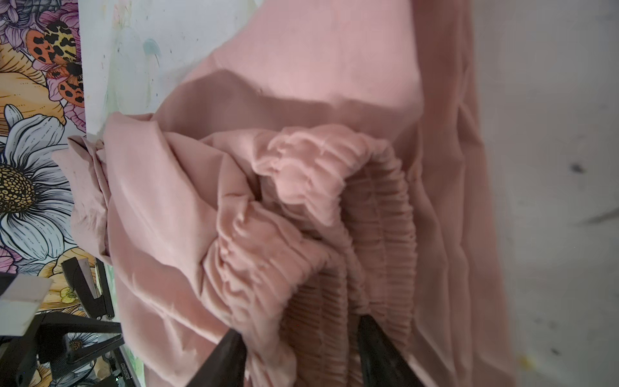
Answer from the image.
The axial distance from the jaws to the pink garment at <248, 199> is 0.01 m.
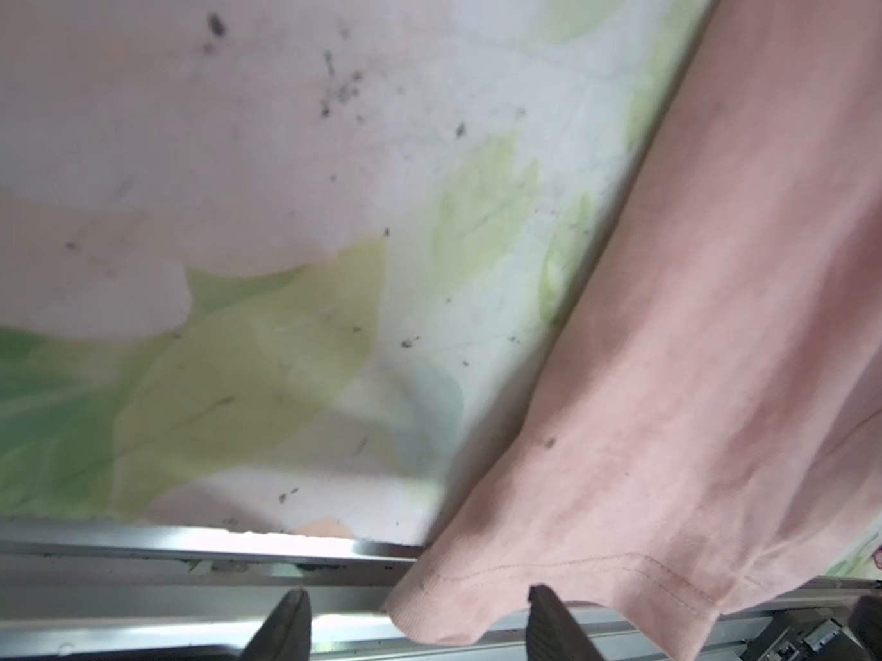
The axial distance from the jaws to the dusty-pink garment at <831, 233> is 0.05 m.
